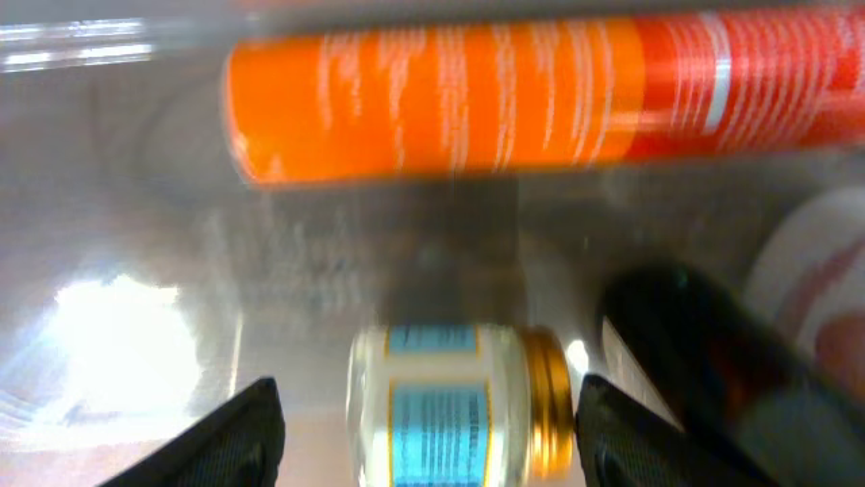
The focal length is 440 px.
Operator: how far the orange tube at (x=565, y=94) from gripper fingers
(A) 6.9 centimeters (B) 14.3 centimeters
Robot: (A)
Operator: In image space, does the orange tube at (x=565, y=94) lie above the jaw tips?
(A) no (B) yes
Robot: (B)
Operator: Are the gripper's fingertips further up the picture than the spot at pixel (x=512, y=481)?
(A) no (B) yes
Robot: (B)
